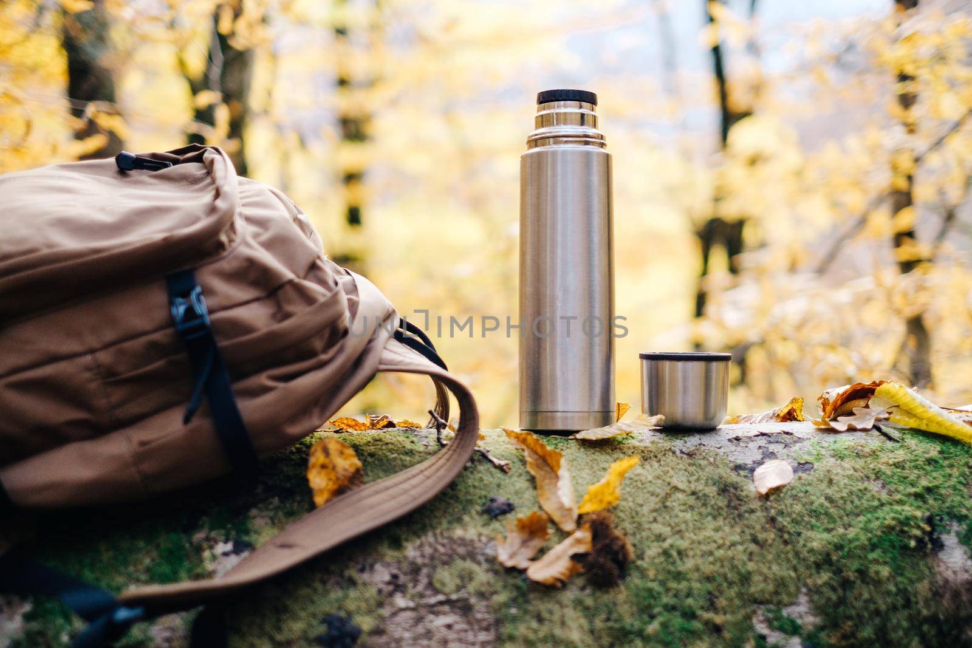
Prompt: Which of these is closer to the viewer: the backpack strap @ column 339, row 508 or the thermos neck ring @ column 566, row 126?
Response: backpack strap

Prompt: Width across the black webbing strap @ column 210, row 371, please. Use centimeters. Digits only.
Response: 2.1

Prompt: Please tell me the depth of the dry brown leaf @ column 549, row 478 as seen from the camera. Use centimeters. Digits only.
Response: 59.8

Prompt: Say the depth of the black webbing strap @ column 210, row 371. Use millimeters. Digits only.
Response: 507

